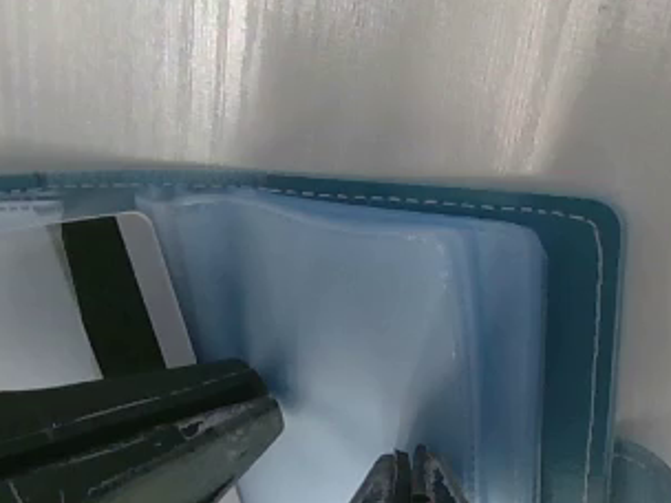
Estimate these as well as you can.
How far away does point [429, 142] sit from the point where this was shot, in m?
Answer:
0.131
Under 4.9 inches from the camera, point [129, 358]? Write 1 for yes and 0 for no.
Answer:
0
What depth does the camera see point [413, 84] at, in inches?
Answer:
5.1
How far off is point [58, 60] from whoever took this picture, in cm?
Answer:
15.6
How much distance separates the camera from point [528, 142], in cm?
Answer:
12.5
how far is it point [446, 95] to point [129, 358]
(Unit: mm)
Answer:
74
